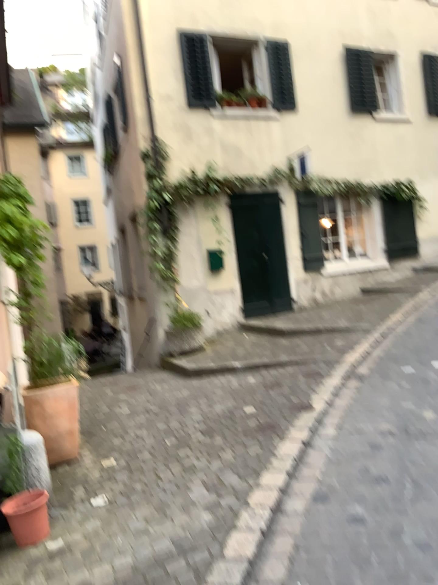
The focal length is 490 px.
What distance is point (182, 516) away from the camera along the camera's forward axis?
2.75m

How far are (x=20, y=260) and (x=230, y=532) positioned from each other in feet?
8.87

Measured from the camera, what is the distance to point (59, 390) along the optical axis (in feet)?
12.9

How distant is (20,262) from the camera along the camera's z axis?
4.03 meters

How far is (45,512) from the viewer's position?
9.41 ft

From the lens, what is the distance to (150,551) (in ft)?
8.11

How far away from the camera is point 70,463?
389 centimetres

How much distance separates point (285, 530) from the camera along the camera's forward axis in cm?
250

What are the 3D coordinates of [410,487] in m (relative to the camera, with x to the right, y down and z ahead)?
(1.06, 1.09, 2.73)

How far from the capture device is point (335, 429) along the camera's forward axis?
12.0 ft

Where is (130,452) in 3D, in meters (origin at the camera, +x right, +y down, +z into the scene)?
(-0.72, 1.29, 3.92)

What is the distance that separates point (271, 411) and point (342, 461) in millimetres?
1104

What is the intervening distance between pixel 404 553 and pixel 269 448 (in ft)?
4.53

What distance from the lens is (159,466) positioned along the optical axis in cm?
353

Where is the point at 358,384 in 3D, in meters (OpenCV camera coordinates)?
(1.29, 0.87, 4.57)
